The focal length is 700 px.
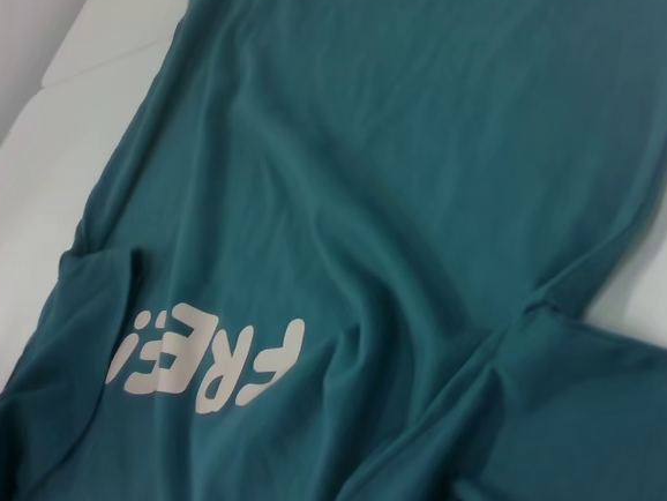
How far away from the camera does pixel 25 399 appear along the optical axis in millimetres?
446

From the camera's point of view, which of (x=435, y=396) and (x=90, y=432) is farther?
(x=90, y=432)

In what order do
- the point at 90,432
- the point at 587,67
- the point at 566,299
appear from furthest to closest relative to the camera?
the point at 90,432, the point at 587,67, the point at 566,299

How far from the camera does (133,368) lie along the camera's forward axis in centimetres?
42.7

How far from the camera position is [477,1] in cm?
40.4

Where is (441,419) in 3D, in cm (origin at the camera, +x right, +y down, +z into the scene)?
(4.1, 6.4, 26.4)

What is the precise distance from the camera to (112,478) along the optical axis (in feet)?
1.261

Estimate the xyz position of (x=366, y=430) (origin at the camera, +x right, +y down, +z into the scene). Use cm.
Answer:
(1.3, 7.3, 28.2)

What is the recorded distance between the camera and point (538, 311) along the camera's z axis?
0.860ft

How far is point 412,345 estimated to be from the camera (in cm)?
29.4

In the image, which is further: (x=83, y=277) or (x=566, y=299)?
(x=83, y=277)

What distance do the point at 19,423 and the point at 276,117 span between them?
0.255 metres

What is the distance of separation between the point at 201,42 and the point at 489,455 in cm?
48.2

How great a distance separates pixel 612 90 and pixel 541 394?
0.140 m

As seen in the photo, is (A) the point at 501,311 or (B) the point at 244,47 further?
(B) the point at 244,47

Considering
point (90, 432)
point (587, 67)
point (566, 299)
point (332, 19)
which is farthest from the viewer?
point (332, 19)

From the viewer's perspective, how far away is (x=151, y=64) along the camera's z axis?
27.45 inches

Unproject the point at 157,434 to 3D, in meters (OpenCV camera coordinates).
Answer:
(-0.094, 0.098, 0.373)

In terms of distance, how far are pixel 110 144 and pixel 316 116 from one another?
0.291m

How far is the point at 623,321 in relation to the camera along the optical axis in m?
0.250

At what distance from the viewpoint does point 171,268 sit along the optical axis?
0.463m

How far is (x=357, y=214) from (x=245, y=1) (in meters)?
0.324

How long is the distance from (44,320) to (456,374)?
0.366 m
